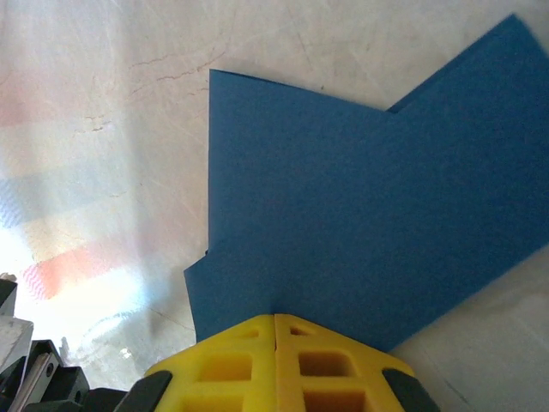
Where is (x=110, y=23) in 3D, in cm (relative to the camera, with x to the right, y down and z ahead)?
(-4.8, -5.5, 10.0)

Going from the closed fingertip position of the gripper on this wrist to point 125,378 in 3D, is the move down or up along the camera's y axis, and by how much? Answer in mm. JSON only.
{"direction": "down", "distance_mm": 76}

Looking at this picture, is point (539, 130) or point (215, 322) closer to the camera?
point (539, 130)

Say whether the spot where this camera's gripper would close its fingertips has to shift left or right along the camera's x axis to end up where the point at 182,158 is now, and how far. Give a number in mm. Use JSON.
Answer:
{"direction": "left", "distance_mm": 27}

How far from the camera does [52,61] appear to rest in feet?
0.444

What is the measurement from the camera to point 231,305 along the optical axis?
10.0 centimetres

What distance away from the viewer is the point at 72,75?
0.128m

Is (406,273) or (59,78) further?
(59,78)

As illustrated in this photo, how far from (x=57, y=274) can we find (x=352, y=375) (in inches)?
10.05

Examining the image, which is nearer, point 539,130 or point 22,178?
point 539,130

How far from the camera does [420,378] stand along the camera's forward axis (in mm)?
69

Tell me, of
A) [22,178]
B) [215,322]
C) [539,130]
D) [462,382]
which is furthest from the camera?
[22,178]

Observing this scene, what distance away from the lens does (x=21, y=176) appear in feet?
0.746

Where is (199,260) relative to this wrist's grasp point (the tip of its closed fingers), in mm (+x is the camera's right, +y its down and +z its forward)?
(-24, -18, 14)

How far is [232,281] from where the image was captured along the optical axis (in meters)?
0.096

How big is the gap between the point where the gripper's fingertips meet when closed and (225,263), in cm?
2.4

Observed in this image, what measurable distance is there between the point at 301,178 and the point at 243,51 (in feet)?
0.098

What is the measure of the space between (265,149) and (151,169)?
2.16 inches

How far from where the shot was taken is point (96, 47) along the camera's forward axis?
0.360 ft

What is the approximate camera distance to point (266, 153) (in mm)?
73

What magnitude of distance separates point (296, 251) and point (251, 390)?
3.0 cm

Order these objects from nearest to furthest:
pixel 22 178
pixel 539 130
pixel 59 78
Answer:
1. pixel 539 130
2. pixel 59 78
3. pixel 22 178

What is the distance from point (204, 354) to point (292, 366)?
0.062 ft

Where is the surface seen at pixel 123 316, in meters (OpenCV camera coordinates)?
(-0.080, 0.059, 0.181)

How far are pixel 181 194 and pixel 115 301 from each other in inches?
4.30

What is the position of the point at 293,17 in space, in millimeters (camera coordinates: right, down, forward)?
(4, -35, 61)

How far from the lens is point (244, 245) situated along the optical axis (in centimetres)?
8.7
